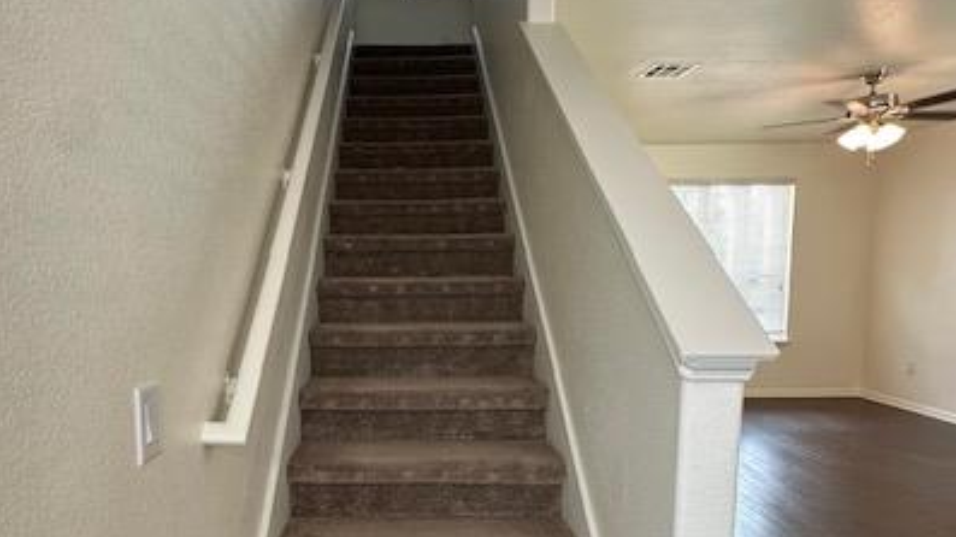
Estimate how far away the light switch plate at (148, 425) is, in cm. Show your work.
Edges: (143, 385), (146, 465)
Actual size ≈ 11.8 cm
Apparent size = sqrt((146 - 143)^2 + (465 - 385)^2) = 80 px
Focal length ≈ 710 px
Depth = focal length * actual size / apparent size = 710 * 11.8 / 80 = 104.7 cm
